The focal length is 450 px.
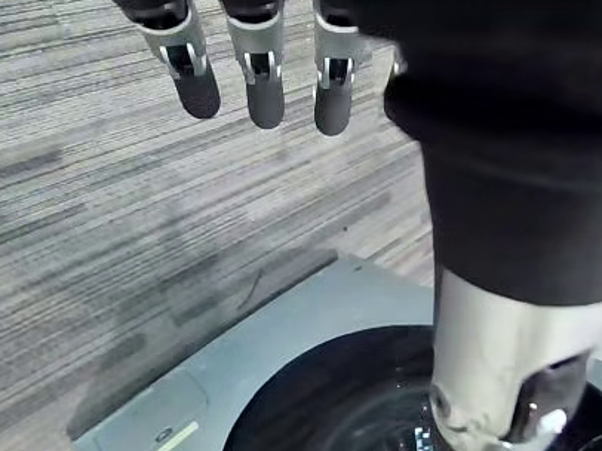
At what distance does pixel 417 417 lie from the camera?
52.9 centimetres

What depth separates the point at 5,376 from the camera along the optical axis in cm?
57.1

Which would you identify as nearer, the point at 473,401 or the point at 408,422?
the point at 473,401

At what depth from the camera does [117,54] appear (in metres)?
0.558

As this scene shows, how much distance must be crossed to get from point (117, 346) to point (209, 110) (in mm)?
565

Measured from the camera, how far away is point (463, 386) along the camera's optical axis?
0.088 m

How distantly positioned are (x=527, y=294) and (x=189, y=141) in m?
0.624

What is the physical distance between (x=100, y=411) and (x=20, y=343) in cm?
15.7

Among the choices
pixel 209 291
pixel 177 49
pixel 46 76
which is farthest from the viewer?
pixel 209 291

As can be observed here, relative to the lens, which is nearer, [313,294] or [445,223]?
[445,223]

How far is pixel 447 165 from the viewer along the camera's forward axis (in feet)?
0.205

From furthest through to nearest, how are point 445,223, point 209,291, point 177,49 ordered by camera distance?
point 209,291 > point 177,49 > point 445,223

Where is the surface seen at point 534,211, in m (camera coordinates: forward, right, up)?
(0.059, 0.031, 0.002)

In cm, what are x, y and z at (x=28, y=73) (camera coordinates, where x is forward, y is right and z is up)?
(50.7, -30.1, 16.8)

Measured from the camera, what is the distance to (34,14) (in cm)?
49.7

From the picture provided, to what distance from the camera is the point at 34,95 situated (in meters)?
0.516

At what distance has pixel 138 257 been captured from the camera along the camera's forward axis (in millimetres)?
639

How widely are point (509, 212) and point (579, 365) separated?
0.040 meters

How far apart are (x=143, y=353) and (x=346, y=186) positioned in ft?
1.492

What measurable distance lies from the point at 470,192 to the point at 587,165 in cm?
1.6

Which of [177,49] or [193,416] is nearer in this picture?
[177,49]

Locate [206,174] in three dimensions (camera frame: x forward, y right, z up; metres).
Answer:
(0.677, -0.141, 0.077)

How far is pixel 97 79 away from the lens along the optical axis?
21.67 inches
